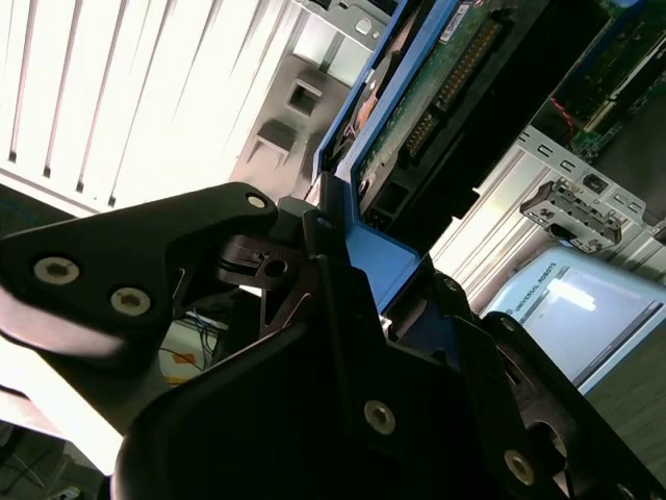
[INFO] the spot at pixel x=364, y=182 depth from viewpoint: 6 in
[INFO] the spot at pixel x=151, y=484 vs the spot at pixel x=377, y=322 nearer camera: the spot at pixel x=151, y=484
[INFO] the spot at pixel x=633, y=289 to the spot at pixel x=59, y=326 straight line: 25 in
